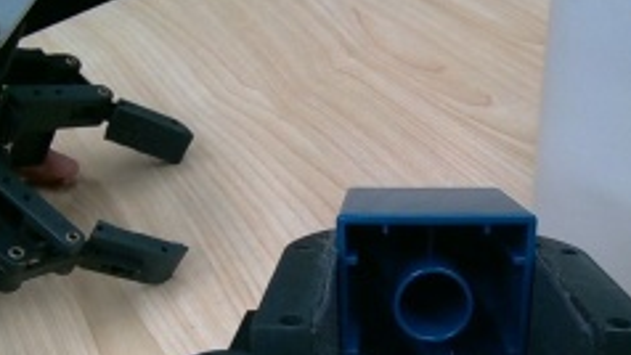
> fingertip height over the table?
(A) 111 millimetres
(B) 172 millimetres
A
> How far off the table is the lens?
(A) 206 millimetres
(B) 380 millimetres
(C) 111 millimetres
A
